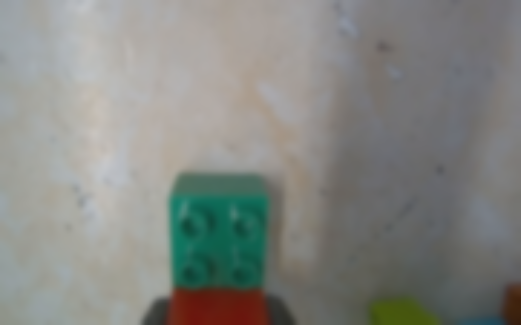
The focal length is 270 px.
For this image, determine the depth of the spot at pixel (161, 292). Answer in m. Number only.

0.114

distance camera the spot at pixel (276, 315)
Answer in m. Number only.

0.084

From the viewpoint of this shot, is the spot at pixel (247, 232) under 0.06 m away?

no

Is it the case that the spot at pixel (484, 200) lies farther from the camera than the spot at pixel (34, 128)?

yes

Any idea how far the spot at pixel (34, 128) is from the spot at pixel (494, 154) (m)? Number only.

0.168

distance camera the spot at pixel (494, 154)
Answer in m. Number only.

0.114

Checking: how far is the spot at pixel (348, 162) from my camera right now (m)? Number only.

0.107

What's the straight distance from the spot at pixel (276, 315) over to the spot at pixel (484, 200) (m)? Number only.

0.092

